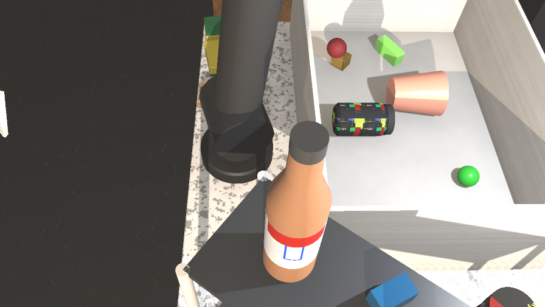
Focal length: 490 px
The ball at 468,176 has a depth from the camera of 0.899 m.
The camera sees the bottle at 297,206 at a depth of 0.417 m.
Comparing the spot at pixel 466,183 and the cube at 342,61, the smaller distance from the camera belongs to the spot at pixel 466,183.
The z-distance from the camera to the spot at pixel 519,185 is 0.891 m.
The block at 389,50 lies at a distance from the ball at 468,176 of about 0.343 m.
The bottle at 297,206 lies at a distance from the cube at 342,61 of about 0.705 m.
